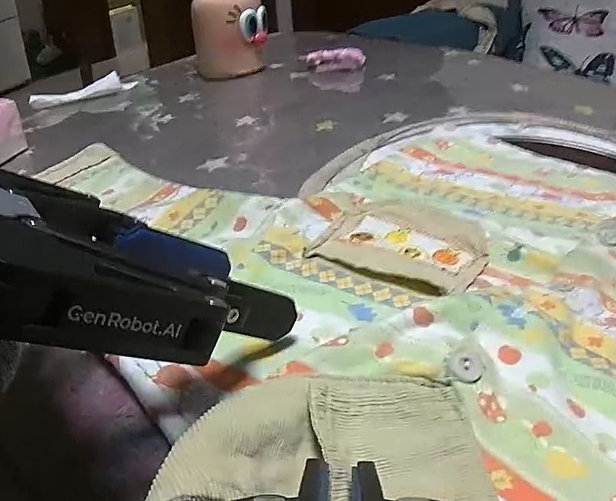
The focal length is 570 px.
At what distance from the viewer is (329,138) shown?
44.8 cm

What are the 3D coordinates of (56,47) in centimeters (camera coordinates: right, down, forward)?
(-207.4, -174.2, 425.0)

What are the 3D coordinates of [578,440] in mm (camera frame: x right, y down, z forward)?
(94, 63, 175)

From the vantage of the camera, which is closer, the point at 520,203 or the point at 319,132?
the point at 520,203

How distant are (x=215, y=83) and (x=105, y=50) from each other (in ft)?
12.583

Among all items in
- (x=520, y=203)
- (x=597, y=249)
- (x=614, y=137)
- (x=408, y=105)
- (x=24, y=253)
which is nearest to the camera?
(x=24, y=253)

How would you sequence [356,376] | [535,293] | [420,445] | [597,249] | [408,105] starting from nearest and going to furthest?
1. [420,445]
2. [356,376]
3. [535,293]
4. [597,249]
5. [408,105]

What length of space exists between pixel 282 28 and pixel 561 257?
9.363ft

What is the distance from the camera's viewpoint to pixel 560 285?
0.254m

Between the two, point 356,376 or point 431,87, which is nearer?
point 356,376

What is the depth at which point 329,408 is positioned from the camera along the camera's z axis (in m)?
0.168

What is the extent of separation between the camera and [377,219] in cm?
31.6

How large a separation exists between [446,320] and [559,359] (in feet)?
0.158

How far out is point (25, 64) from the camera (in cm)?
402.1

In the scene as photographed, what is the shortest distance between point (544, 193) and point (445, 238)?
10.3 centimetres

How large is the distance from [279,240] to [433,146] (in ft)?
0.574

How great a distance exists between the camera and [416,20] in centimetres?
161.5

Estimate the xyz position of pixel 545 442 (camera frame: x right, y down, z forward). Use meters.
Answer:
(0.080, 0.063, 0.174)

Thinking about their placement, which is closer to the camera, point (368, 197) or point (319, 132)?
point (368, 197)

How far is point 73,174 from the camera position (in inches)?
16.75

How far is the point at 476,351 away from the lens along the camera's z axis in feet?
0.671

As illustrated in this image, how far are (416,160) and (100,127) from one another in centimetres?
32.7

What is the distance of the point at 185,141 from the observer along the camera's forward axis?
470 millimetres
